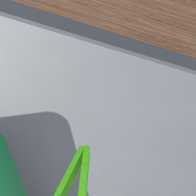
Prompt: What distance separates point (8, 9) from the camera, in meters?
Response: 0.215 m.

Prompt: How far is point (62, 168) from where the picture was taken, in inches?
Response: 10.7 in.

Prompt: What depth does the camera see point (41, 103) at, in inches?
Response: 9.5 in.

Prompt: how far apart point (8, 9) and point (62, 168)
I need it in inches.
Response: 5.2 in.

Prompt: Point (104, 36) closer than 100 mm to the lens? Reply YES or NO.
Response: NO.

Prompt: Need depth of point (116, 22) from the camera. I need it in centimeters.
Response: 96.7 cm.

